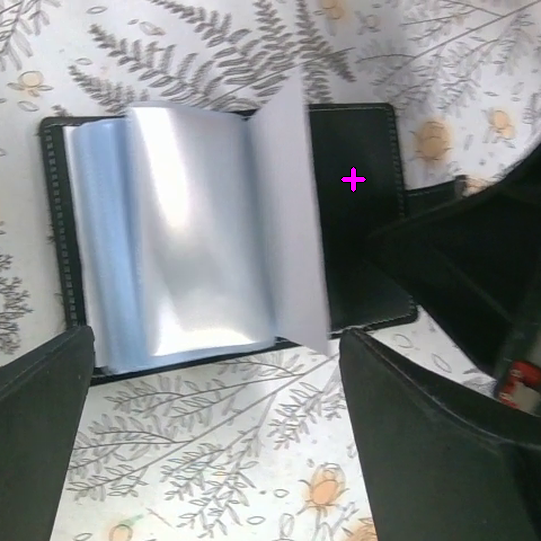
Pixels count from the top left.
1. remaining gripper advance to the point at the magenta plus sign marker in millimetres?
95 mm
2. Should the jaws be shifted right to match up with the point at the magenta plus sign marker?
yes
